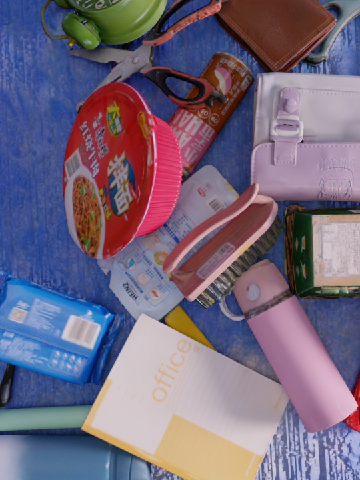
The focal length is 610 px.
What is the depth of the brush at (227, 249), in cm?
68.1
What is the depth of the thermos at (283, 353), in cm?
71.1
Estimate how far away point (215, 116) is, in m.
0.697
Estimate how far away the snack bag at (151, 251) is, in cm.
72.9
